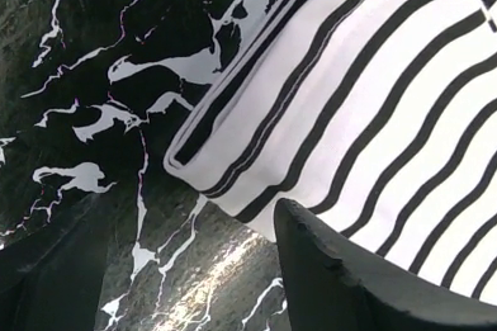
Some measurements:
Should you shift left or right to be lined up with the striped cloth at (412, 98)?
With the gripper as reference, the striped cloth sits to the right.
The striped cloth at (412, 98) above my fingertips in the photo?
Yes.
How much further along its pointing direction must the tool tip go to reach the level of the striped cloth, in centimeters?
Along the gripper's pointing direction, the striped cloth lies ahead of the fingertips by 4.2 centimeters.
